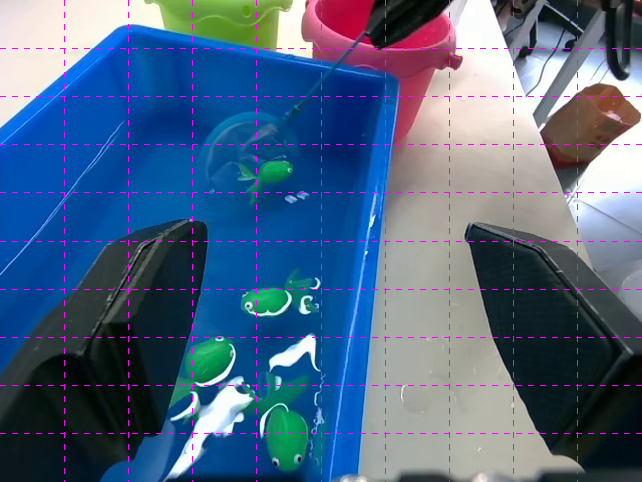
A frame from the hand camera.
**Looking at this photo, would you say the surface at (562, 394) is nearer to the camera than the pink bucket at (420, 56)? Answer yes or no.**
yes

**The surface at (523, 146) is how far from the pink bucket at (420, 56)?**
6in

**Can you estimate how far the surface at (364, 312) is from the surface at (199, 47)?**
8in

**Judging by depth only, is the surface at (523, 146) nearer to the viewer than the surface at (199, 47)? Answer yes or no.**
no

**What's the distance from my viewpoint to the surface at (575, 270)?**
3in

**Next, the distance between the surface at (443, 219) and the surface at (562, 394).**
8in

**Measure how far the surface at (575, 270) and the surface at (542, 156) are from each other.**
12in

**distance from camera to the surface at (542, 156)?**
13in

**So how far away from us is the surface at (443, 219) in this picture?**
11in

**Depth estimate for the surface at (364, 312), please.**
5in

